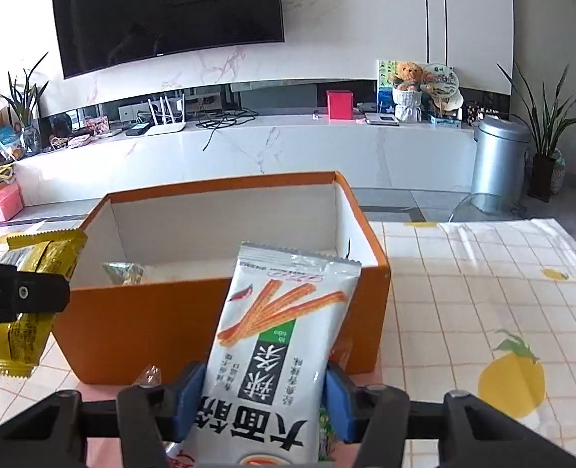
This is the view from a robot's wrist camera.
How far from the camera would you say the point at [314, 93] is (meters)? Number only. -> 1.864
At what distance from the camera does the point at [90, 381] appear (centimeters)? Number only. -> 31.7
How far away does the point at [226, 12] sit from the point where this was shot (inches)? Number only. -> 60.4
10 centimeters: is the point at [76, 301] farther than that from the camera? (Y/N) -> Y
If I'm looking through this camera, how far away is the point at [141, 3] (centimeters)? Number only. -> 150.5
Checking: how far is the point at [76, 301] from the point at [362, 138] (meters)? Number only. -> 1.559
